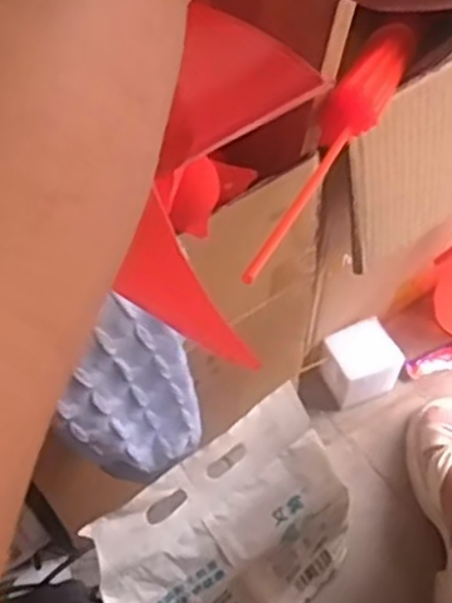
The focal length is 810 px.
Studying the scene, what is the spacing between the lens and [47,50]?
0.268 ft

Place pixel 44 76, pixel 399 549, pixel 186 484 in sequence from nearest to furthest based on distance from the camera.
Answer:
1. pixel 44 76
2. pixel 186 484
3. pixel 399 549

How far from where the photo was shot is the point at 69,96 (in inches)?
3.27

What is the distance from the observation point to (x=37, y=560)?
0.84 m

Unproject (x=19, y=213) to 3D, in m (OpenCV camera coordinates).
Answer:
(-0.020, -0.008, 0.077)

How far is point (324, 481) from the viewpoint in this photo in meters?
0.66

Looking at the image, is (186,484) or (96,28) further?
(186,484)

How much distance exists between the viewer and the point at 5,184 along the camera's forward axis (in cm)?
7.6

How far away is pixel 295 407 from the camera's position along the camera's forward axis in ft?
2.05

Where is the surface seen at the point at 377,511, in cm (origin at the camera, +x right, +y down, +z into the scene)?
(15.6, 21.9, 85.9)

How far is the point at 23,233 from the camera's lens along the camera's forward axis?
76 millimetres

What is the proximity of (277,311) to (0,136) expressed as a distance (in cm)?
63.1

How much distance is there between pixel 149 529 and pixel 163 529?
13 millimetres

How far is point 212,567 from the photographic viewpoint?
2.098 feet

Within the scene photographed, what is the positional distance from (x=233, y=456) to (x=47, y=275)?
0.55 metres

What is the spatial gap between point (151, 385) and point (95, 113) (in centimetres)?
47.8

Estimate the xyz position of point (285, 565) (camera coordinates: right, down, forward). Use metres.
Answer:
(0.051, 0.231, 0.717)

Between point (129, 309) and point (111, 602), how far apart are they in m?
0.24

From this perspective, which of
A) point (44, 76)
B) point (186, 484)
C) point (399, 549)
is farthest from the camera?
point (399, 549)

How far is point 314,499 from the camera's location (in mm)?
658

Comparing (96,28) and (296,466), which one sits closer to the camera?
(96,28)

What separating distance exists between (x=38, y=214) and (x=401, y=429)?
2.872 ft

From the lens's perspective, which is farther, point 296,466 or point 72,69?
point 296,466
